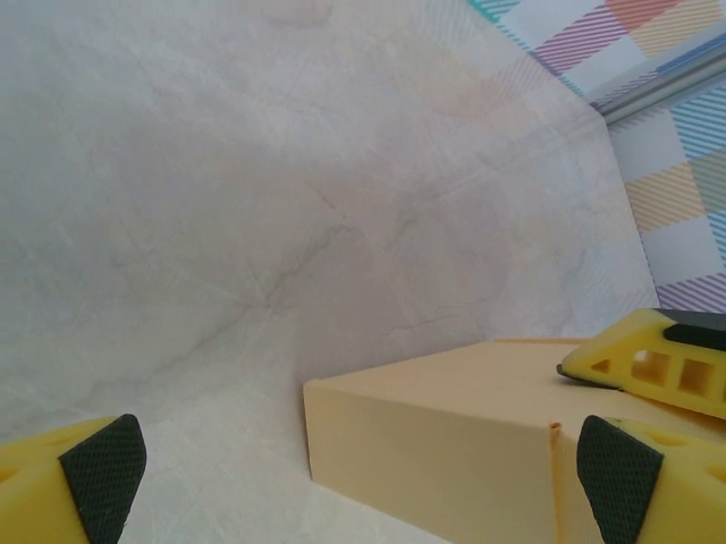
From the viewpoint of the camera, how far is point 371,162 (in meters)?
0.264

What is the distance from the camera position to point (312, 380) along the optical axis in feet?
0.602

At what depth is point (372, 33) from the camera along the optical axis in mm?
304

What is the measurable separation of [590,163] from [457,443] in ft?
1.821

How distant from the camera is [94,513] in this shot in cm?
7.8

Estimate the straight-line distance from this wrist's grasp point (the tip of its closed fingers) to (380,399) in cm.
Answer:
5.8

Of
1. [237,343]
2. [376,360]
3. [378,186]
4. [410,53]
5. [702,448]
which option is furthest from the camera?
[410,53]

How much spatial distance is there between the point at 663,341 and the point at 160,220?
178 mm

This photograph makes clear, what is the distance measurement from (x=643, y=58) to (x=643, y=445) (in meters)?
0.733

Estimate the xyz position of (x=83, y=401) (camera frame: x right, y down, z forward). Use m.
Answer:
(-0.084, 0.039, 0.135)

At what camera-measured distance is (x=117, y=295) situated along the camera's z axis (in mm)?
150

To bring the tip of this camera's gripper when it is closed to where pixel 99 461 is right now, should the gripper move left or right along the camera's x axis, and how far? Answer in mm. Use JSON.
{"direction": "left", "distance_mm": 47}

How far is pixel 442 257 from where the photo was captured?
0.939 ft

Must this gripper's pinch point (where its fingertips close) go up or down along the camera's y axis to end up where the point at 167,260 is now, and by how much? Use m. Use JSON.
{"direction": "up", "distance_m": 0.040}

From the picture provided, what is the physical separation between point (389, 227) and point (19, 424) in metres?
0.189

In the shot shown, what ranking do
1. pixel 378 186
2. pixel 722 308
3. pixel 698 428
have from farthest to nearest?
pixel 722 308, pixel 378 186, pixel 698 428

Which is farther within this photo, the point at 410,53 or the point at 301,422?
the point at 410,53

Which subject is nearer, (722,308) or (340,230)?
(340,230)

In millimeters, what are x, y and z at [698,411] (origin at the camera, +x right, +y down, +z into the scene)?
(101, 41, 130)

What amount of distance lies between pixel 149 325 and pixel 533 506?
0.132 meters

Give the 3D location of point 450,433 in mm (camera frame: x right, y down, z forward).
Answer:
(28, 48, 132)

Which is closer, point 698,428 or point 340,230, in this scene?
point 698,428

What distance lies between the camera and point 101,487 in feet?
0.260

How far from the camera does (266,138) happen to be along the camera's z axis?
21.3 centimetres

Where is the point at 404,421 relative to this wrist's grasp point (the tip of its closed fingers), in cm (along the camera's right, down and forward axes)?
(1.5, 1.3, 5.1)

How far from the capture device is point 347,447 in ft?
0.537

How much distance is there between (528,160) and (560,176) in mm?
77
